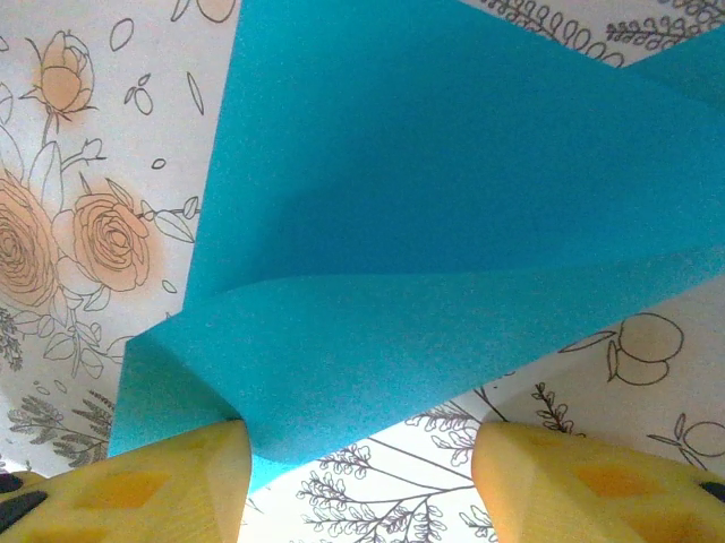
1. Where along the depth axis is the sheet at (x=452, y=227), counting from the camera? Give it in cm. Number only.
7.4
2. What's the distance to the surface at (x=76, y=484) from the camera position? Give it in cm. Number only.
6.5
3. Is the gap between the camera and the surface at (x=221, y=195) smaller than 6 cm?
Nope
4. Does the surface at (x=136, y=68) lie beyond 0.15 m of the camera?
Nope
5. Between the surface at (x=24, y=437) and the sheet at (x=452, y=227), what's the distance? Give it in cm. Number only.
17.4
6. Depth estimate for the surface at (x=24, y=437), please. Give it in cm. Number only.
15.8
